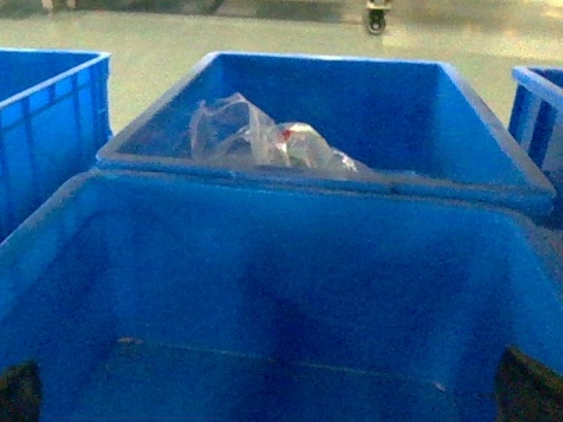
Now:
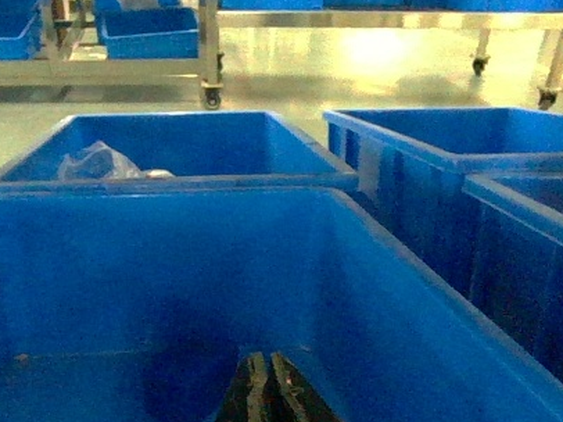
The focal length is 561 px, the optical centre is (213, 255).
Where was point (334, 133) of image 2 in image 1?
[523, 100]
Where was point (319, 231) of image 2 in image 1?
[486, 264]
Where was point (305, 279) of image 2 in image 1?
[456, 315]
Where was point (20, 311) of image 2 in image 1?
[126, 295]
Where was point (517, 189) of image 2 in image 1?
out of view
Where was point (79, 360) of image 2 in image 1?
[182, 355]
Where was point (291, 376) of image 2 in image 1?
on the gripper
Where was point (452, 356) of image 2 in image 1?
out of view
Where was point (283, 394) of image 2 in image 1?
on the gripper
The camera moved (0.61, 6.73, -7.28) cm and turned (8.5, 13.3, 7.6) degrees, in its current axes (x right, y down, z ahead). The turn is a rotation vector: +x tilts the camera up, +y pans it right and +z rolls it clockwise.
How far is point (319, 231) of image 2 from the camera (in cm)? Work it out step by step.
Same point in image 1: (486, 264)
Lens distortion: small
Corrected for the turn = (486, 264) rotated by (-8.5, -13.3, -7.6) degrees = (345, 319)
Disparity in y = 319 - 231 = 88 px
Pixels from centre = 319 - 255 = 64 px
Depth = (focal length · move down - pixels from centre · move ahead) / disparity = (561 · 6.73 - 64 · (-7.28)) / 88 = (3775.53 - (-465.92)) / 88 = 4241.45 / 88 = 48.2 cm
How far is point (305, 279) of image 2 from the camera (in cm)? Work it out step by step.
Same point in image 1: (456, 315)
Lens distortion: small
Corrected for the turn = (456, 315) rotated by (-8.5, -13.3, -7.6) degrees = (328, 371)
Disparity in y = 371 - 279 = 92 px
Pixels from centre = 371 - 255 = 116 px
Depth = (focal length · move down - pixels from centre · move ahead) / disparity = (561 · 6.73 - 116 · (-7.28)) / 92 = (3775.53 - (-844.48)) / 92 = 4620.01 / 92 = 50.2 cm
